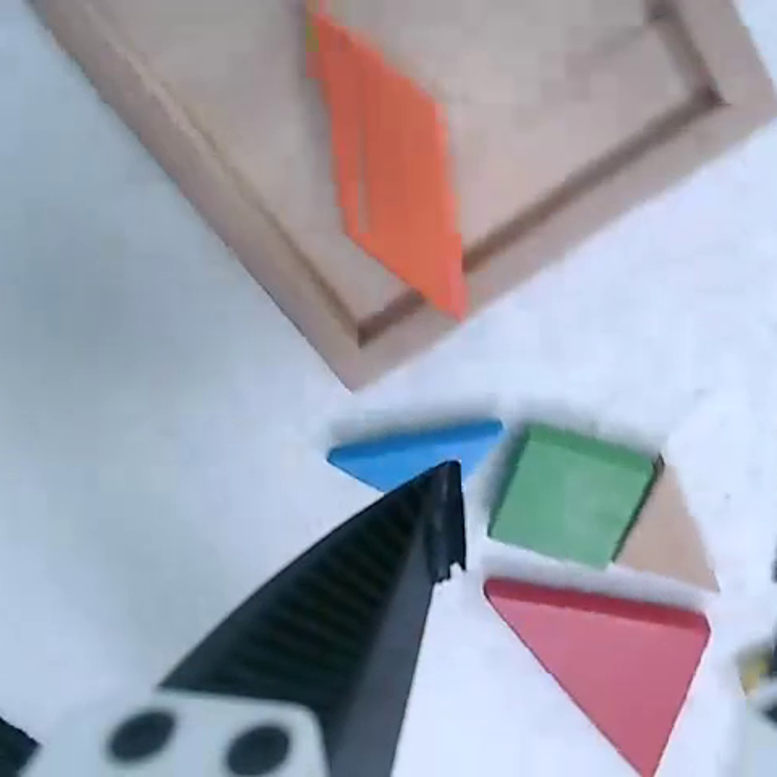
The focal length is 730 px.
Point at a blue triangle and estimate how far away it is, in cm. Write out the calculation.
Pixel: (411, 452)
Edge pixels: (339, 468), (500, 441)
Size in pixels = √((500 - 339)² + (468 - 441)²) = 163 px
Actual size ≈ 4.4 cm
Depth = focal length · actual size / size in pixels = 730 · 4.4 / 163 = 19.7 cm
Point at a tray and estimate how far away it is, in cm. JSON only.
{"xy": [730, 81], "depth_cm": 16.3}
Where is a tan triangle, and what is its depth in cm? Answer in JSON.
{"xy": [670, 543], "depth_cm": 21.3}
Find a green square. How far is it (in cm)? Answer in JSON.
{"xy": [572, 496], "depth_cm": 19.8}
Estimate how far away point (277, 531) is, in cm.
21.5
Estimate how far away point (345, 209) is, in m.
0.175
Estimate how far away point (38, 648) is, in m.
0.231
